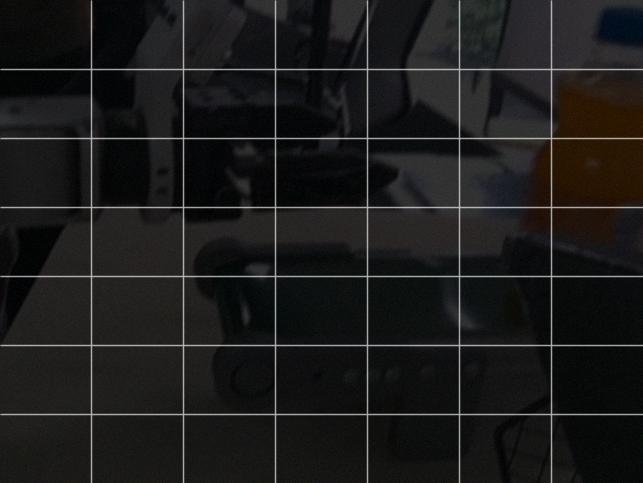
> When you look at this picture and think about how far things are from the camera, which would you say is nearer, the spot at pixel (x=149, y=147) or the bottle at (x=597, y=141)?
spot at pixel (x=149, y=147)
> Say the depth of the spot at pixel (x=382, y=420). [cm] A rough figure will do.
44
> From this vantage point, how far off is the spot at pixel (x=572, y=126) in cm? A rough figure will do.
44
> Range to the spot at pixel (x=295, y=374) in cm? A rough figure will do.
36
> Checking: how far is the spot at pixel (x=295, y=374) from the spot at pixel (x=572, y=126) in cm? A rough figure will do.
21
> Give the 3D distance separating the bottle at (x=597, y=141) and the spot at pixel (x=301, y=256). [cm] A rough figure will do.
17
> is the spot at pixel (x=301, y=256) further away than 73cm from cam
no
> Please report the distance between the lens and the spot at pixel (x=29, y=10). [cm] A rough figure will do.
93
